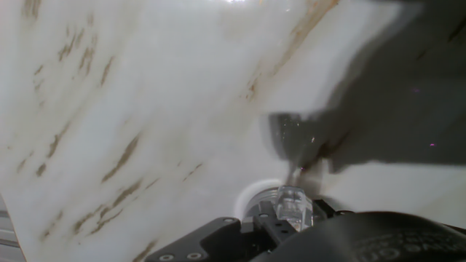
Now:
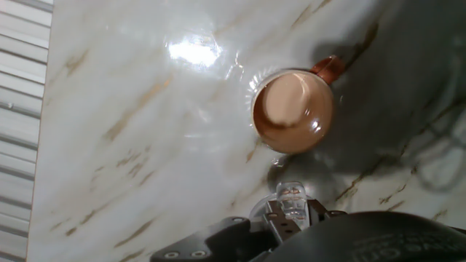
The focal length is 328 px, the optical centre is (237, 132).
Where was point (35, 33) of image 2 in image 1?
out of view
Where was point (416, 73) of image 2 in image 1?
out of view
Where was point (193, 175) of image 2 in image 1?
[175, 50]
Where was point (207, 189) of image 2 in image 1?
[204, 72]
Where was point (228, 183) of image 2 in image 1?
[238, 52]
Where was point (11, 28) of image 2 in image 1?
out of view
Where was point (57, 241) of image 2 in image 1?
[31, 184]
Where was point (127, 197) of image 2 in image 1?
[92, 108]
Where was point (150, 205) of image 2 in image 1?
[127, 115]
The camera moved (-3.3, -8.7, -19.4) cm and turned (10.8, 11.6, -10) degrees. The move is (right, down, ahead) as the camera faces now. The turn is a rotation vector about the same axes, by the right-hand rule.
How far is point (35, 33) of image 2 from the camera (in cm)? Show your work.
In image 1: out of view, so can't triangulate
Estimated depth ~ 41.6 cm
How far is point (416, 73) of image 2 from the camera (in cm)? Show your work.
In image 1: out of view, so can't triangulate
Estimated depth ~ 41.5 cm
